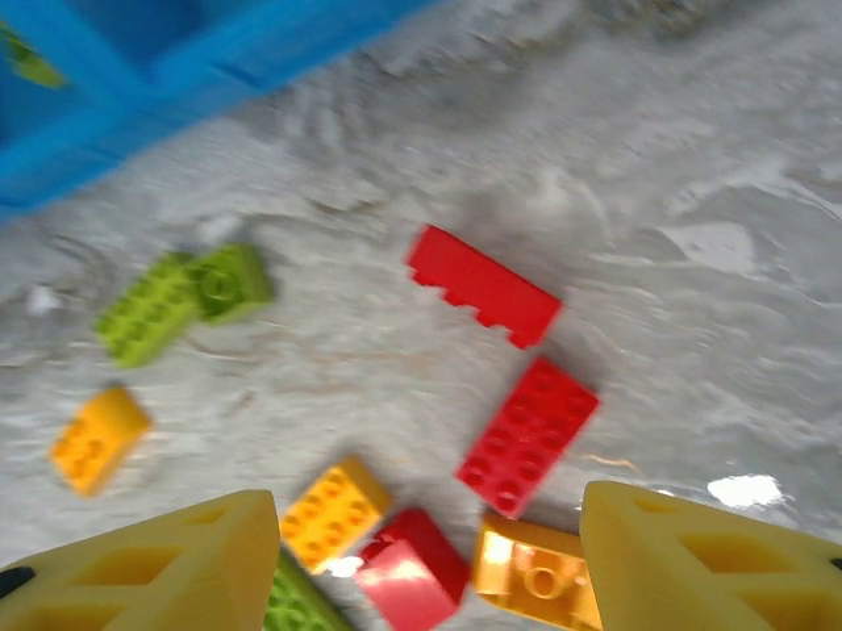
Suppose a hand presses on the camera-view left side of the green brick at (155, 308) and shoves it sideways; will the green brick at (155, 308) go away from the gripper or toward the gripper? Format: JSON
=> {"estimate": "toward the gripper"}
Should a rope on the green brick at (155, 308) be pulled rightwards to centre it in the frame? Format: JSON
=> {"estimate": "yes"}
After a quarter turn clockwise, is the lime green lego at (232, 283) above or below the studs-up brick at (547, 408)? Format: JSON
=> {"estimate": "above"}
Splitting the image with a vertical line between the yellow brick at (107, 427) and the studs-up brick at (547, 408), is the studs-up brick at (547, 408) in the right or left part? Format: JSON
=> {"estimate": "right"}
